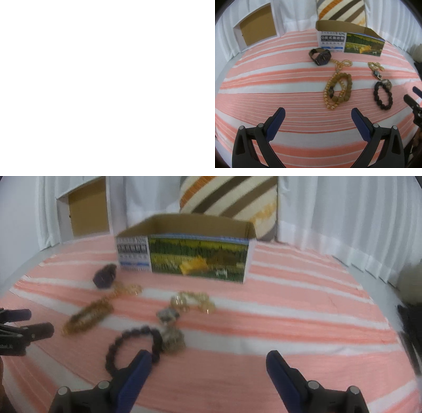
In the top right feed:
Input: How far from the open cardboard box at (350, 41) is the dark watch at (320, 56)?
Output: About 128mm.
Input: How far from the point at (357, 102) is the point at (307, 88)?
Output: About 107mm.
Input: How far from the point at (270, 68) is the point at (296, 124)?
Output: About 195mm.
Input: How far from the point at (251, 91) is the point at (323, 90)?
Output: About 202mm.
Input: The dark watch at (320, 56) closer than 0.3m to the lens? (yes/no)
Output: Yes.
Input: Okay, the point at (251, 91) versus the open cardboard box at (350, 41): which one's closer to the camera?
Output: The point at (251, 91) is closest.
